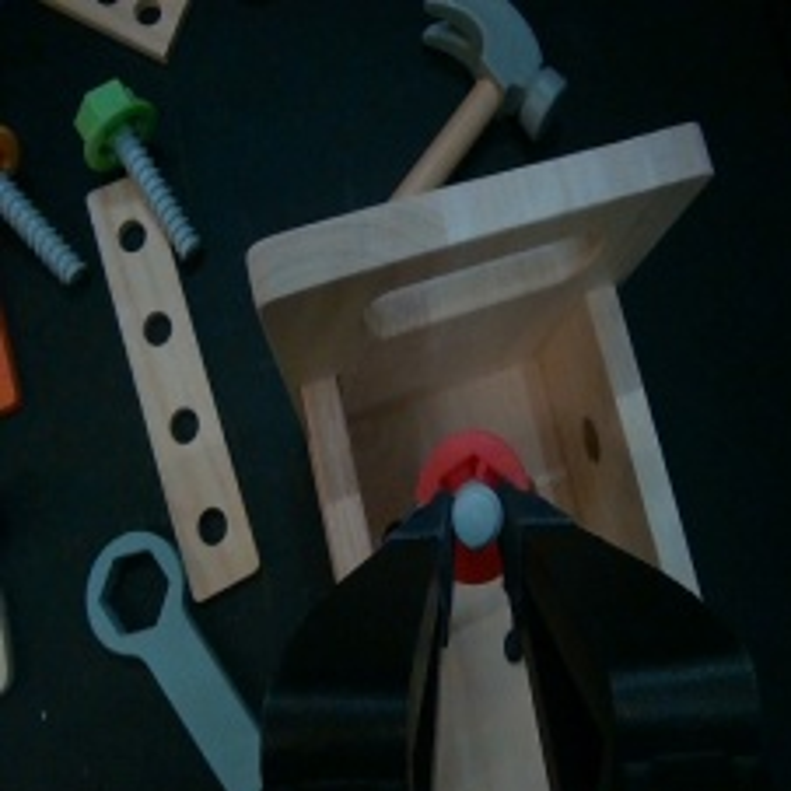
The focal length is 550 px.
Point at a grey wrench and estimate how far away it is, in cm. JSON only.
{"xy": [159, 614], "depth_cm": 23.1}
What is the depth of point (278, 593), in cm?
23.6
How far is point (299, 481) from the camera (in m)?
0.244
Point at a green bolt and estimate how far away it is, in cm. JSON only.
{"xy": [106, 138], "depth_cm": 24.2}
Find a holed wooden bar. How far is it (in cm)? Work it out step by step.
Pixel: (169, 355)
Endpoints: (138, 393), (205, 374)
Apparent span = √((205 - 138)² + (393 - 374)²) = 70 px
Physical span ≈ 2.9 cm
Depth = focal length · physical span / apparent span = 550 · 2.9 / 70 = 22.8 cm
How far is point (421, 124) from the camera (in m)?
0.279
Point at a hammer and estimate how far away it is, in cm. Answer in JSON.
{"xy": [488, 54], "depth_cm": 25.9}
